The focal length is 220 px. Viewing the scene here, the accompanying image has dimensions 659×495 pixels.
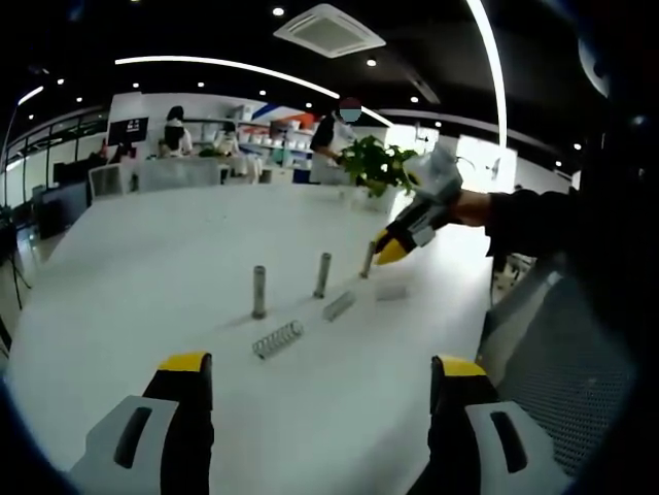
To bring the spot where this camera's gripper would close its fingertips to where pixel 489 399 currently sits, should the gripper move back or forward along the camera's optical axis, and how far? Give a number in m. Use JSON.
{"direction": "back", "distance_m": 0.061}

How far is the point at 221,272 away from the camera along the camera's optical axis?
0.29m

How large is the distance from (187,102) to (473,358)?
17.453 ft

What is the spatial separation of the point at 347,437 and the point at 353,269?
27.4 cm

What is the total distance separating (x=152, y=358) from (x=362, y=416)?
0.610 feet

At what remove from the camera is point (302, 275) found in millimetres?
321

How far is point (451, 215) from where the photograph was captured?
0.898ft

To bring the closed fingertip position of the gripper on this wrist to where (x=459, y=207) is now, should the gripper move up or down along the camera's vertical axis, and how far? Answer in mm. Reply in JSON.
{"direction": "up", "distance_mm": 128}

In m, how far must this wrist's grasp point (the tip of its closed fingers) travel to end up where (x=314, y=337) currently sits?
0.10

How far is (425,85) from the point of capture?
108.54 inches

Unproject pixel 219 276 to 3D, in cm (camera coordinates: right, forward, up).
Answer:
(-15.0, 27.7, -2.9)

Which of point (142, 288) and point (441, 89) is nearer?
point (142, 288)

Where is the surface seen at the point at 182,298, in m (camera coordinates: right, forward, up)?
(-0.173, 0.216, -0.051)

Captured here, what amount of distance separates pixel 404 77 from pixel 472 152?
84.01 inches

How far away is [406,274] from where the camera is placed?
1.256 feet

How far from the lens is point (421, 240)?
11.41 inches

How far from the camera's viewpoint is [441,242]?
2.147ft

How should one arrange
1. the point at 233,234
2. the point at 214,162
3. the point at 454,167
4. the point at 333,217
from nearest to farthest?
1. the point at 454,167
2. the point at 233,234
3. the point at 333,217
4. the point at 214,162

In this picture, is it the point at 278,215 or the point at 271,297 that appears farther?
the point at 278,215

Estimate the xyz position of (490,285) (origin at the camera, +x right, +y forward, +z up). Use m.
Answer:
(0.384, 0.408, -0.069)

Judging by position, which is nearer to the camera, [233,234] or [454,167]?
[454,167]

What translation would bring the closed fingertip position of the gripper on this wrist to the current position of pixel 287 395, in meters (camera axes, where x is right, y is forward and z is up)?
(-0.035, 0.028, -0.050)

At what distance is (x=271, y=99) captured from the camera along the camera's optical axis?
4.01 meters

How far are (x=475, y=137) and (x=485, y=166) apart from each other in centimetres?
72.1

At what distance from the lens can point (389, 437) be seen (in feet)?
0.38

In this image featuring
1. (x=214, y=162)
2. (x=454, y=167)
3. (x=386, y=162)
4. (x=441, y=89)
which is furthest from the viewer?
(x=441, y=89)

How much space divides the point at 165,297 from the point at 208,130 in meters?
4.96
